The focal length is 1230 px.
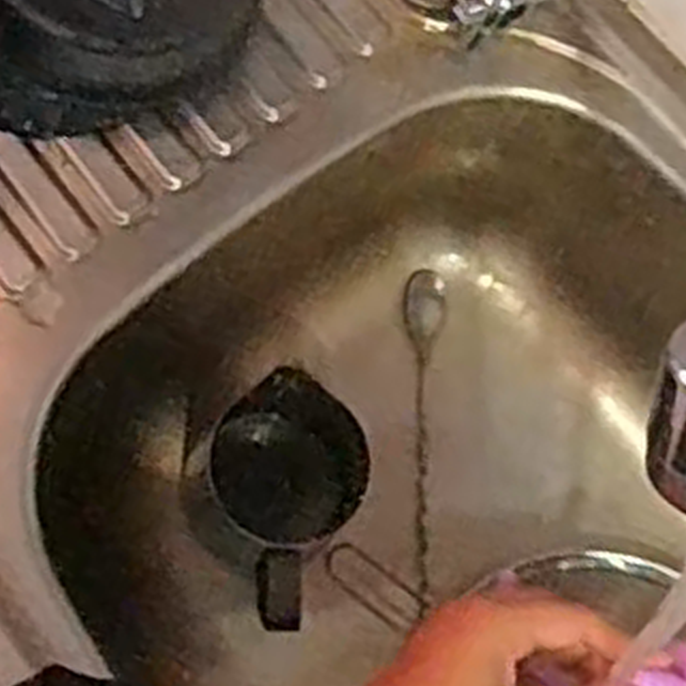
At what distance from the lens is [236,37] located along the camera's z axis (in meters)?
0.583

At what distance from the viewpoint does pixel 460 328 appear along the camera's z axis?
0.720 metres

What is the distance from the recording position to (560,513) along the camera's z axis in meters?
0.713

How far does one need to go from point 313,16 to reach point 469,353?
22.2 centimetres

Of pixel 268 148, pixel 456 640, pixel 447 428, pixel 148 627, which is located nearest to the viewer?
pixel 456 640

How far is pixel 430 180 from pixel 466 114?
0.043 meters

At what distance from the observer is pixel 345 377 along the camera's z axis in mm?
702

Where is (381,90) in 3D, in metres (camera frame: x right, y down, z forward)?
(0.019, -0.123, 0.598)

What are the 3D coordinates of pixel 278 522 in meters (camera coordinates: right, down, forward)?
(-0.032, 0.088, 0.613)

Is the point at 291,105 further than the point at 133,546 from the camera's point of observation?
No

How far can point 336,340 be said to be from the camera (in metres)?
0.700

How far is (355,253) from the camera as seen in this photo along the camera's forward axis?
70.0 centimetres

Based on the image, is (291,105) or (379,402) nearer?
(291,105)

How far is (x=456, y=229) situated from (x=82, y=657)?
32.9 cm

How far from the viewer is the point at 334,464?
2.012 feet

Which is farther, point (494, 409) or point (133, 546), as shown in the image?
point (494, 409)

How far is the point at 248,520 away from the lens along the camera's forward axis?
614 millimetres

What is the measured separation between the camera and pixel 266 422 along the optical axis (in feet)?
2.006

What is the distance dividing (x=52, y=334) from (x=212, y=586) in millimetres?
188

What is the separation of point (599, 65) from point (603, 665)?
0.281 metres

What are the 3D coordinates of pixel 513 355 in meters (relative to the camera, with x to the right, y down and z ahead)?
(0.098, 0.007, 0.721)

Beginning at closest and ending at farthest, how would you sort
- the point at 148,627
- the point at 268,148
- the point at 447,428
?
the point at 268,148 → the point at 148,627 → the point at 447,428

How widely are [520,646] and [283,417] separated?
6.41 inches
